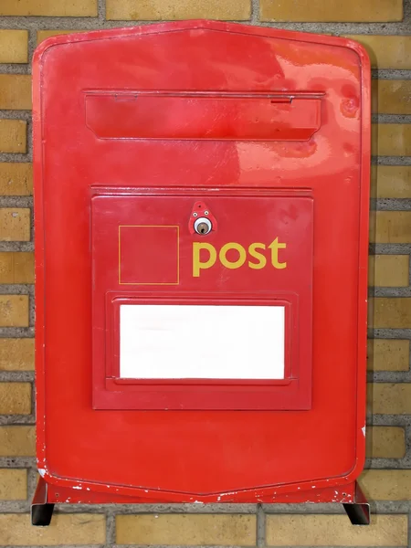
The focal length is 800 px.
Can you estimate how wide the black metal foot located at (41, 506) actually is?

1.3 inches

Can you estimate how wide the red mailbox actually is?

18.1 inches

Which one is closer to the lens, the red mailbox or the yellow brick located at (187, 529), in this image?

The red mailbox

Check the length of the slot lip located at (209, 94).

13.1 inches

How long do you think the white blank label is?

8.9 inches

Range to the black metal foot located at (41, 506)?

47.3 inches

